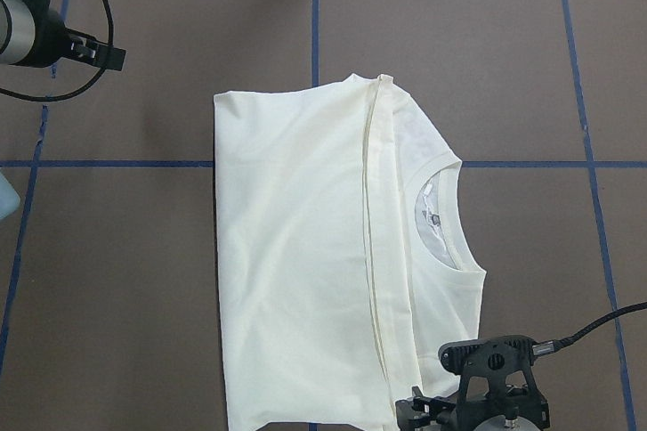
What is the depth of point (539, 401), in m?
0.631
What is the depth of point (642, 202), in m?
0.887
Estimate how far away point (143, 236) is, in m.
0.859
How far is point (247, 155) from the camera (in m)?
0.872
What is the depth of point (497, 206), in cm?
88.1
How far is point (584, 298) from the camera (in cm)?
82.9
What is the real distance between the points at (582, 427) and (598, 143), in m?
0.408
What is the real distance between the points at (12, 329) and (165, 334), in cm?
20.1
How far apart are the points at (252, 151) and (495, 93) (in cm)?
37.8
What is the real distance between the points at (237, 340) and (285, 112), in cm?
33.6
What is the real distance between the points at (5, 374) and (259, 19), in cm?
63.1
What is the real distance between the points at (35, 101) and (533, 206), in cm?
74.7
